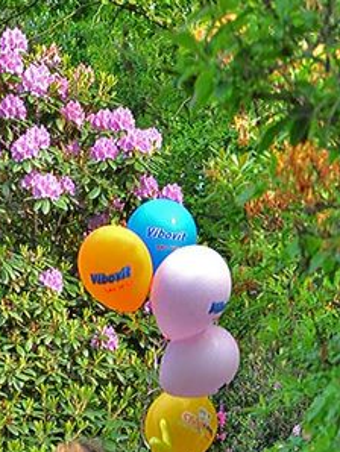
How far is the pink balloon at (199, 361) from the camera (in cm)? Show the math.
Edges: (160, 362), (239, 362)
True span ≈ 31.9 cm
Span in pixels = 239 − 160 = 79 px
Focal length ≈ 2870 px
Depth = focal length × true span / span in pixels = 2870 × 31.9 / 79 = 1158.9 cm
